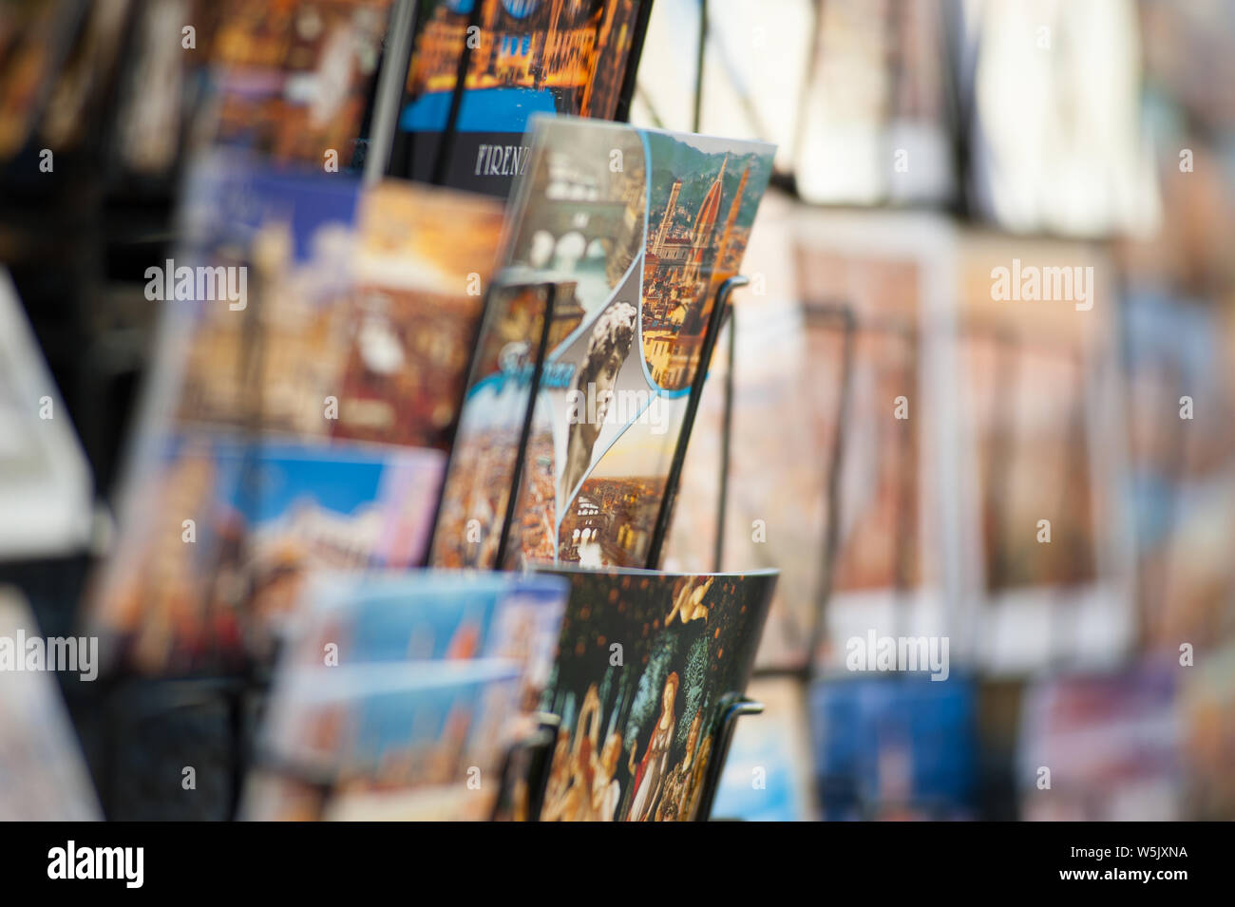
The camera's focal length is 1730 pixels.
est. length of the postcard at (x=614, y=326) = 135 mm.
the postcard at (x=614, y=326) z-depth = 527 mm.
